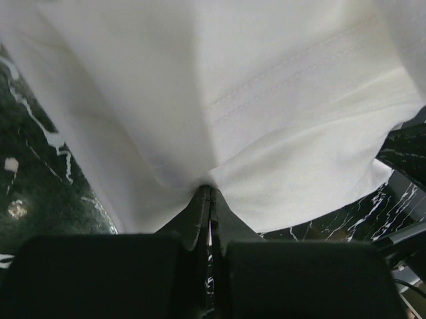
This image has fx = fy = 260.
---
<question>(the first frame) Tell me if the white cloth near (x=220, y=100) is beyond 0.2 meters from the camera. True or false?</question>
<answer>false</answer>
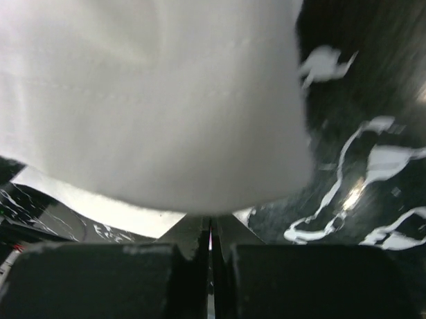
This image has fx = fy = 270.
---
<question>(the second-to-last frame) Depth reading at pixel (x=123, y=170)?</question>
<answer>0.123 meters</answer>
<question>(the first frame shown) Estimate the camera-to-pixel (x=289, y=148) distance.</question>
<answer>0.149 meters</answer>
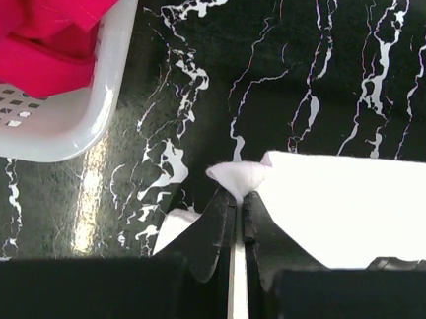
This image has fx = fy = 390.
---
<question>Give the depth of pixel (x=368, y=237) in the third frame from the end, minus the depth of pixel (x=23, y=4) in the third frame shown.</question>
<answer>0.134 meters</answer>
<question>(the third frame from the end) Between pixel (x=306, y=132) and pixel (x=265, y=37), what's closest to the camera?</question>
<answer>pixel (x=265, y=37)</answer>
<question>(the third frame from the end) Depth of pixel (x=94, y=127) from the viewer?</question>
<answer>0.106 meters</answer>
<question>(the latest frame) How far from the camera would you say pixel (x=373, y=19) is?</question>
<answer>0.313 meters</answer>
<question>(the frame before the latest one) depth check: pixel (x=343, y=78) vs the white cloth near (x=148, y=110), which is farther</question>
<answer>the white cloth near (x=148, y=110)</answer>
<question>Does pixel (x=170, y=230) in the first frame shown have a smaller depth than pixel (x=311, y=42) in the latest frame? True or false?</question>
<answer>true</answer>
